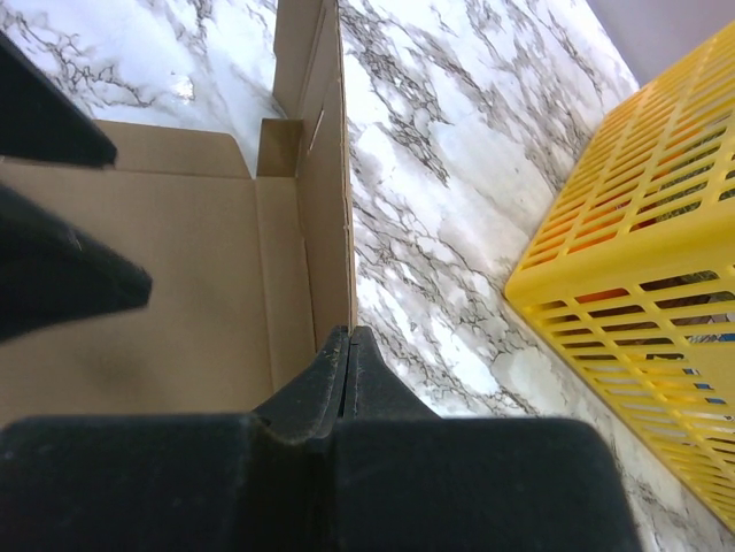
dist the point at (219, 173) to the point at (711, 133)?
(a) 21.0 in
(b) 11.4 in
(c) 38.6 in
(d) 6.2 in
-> b
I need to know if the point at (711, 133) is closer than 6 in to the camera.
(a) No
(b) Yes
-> a
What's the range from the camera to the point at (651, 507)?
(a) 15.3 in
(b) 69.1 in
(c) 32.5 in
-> a
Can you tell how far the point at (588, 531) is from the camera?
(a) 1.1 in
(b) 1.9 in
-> a
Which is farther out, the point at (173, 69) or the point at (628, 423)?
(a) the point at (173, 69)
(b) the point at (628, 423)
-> b
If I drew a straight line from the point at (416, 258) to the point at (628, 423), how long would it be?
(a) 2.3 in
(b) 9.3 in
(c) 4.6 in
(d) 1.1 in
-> b
